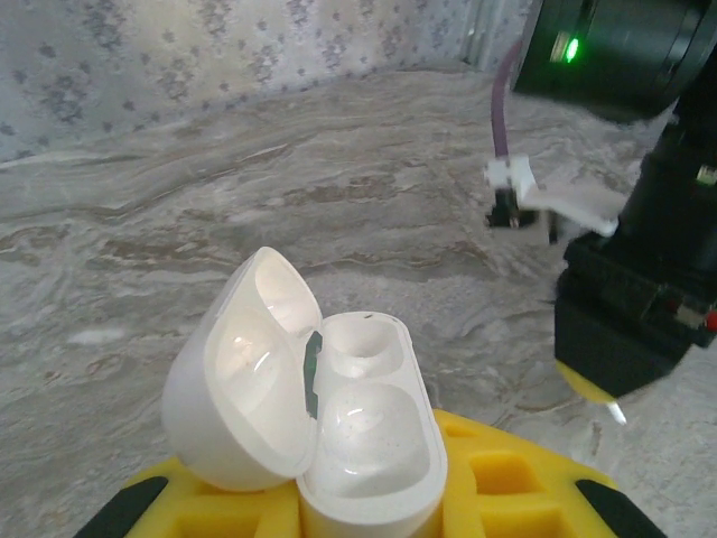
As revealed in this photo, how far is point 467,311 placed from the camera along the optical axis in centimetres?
33.6

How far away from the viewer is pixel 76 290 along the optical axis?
0.308 m

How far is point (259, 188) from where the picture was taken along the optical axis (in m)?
0.418

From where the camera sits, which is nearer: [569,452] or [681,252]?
[681,252]

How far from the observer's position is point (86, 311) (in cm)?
29.7

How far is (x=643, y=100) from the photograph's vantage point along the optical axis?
0.526 ft

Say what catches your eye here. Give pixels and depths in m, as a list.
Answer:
- charging case (364, 450): 0.062 m

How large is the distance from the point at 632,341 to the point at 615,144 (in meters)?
0.493

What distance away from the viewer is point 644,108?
16.2 cm

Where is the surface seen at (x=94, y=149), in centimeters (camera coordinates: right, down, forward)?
(-26.2, -11.9, 43.6)

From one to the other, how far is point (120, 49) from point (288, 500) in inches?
20.28

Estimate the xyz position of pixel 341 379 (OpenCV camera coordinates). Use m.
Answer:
(-0.002, 0.018, 0.072)

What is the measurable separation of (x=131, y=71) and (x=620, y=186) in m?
0.552

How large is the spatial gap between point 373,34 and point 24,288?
0.565m

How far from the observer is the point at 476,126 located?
0.567 meters

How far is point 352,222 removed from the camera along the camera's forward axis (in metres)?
0.397

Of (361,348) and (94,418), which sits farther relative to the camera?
(94,418)

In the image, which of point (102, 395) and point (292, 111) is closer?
point (102, 395)
